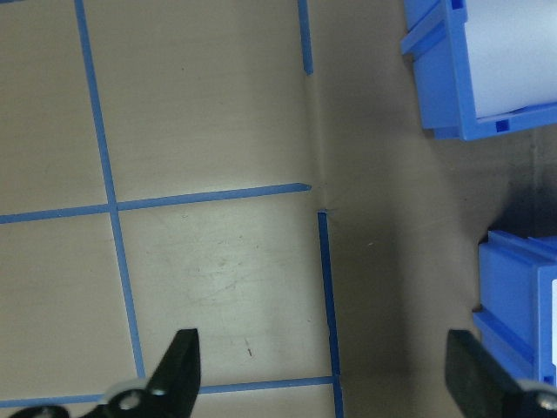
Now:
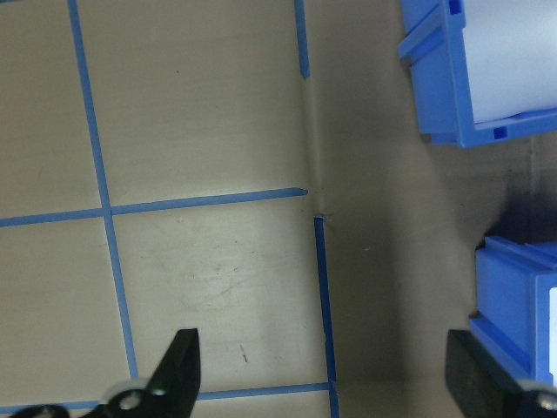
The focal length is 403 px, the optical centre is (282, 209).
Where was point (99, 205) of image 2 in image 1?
[105, 201]
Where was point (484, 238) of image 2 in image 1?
[487, 232]
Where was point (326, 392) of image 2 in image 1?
[331, 385]
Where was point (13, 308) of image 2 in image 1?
[21, 303]
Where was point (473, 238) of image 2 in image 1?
[476, 232]
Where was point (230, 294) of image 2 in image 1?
[235, 289]
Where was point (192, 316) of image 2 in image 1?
[198, 311]
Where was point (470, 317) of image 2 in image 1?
[473, 311]
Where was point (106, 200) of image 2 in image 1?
[112, 196]
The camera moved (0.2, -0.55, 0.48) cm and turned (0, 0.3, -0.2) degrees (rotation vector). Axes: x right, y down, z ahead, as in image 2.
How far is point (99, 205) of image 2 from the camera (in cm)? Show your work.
Same point in image 1: (105, 201)
Lens distortion: small
Without the rotation = (105, 201) rotated by (0, -0.3, 0.2) degrees = (103, 200)
Parallax in y = 200 - 205 = -5 px, too small to triangulate
Depth ≈ 46.4 cm
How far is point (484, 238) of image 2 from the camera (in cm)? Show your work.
Same point in image 1: (487, 232)
Lens distortion: small
Without the rotation = (487, 232) rotated by (0, -0.3, 0.2) degrees = (484, 233)
Parallax in y = 233 - 238 = -5 px, too small to triangulate
Depth ≈ 45.6 cm
